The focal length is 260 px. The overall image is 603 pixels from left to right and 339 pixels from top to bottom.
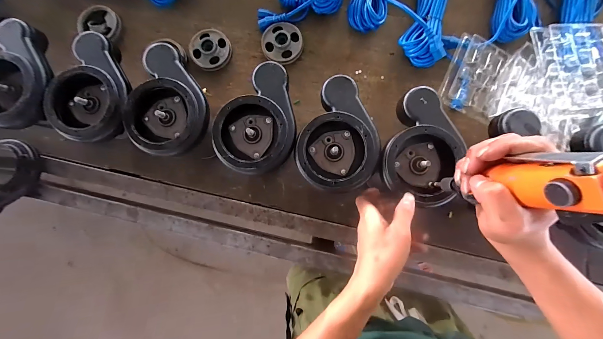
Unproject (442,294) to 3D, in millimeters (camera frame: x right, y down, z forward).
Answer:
(284, 252, 515)

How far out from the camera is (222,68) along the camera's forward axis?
0.574 meters

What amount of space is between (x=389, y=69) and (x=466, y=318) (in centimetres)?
131.2

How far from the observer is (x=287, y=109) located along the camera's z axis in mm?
379

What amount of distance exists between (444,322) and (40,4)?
3.953 ft

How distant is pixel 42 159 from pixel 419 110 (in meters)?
0.781

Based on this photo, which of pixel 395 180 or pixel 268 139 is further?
pixel 268 139

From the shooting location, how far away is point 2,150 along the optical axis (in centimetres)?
53.5

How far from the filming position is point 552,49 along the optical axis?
18.16 inches

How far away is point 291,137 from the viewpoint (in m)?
0.375

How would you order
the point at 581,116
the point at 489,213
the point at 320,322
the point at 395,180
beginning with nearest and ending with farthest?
the point at 489,213 < the point at 320,322 < the point at 395,180 < the point at 581,116

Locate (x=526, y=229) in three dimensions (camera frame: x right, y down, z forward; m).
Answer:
(0.192, 0.051, 0.218)

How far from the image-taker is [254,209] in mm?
542

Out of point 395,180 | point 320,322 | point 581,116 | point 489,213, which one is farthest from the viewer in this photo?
point 581,116

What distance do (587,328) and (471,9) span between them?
0.616 m

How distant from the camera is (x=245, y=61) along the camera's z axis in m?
0.584

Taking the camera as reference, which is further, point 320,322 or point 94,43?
point 94,43

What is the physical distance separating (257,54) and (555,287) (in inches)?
24.20

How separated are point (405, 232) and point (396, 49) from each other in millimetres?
440

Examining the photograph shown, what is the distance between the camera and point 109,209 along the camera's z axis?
1.899 feet

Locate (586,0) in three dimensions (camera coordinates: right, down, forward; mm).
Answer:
(587, -347, 527)

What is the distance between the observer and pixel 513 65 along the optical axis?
0.489m
